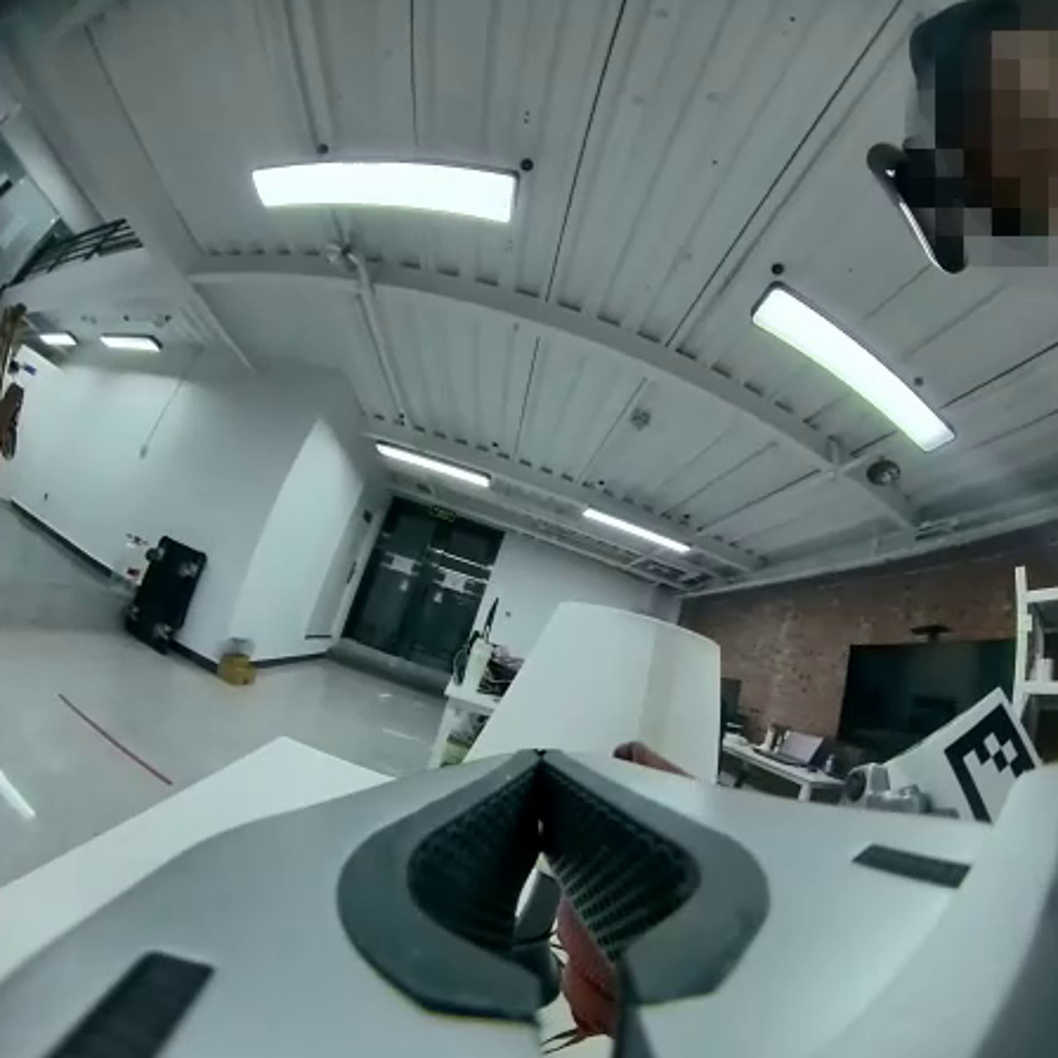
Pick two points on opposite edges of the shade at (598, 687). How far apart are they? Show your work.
True span ≈ 14.2 cm
Edge pixels: (516, 680), (718, 699)
Span in the image = √((718 - 516)² + (699 - 680)²) = 203 px
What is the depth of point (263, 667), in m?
2.81
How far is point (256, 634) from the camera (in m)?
2.62
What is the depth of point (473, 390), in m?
2.59
